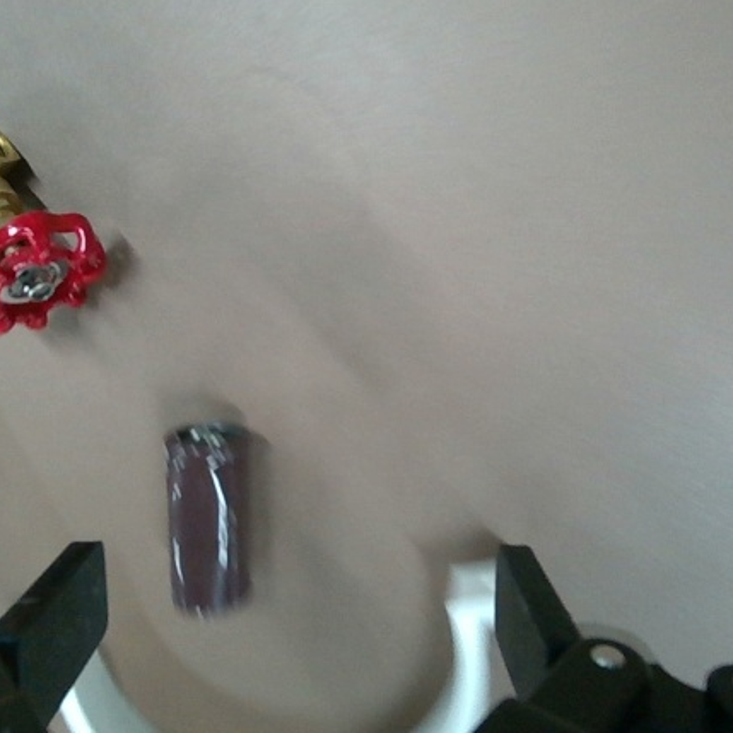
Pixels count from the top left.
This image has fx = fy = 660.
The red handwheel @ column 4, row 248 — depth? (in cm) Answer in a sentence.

The red handwheel @ column 4, row 248 has a depth from the camera of 20.1 cm.

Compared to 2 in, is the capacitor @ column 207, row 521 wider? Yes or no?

No.

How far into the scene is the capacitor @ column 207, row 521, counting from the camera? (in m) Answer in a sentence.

The capacitor @ column 207, row 521 has a depth from the camera of 0.227 m.

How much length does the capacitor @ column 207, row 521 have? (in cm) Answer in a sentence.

Along its longest axis, the capacitor @ column 207, row 521 measures 6.6 cm.

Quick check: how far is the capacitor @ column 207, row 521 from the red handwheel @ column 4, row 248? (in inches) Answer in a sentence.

distance from the capacitor @ column 207, row 521 to the red handwheel @ column 4, row 248 is roughly 4.3 in

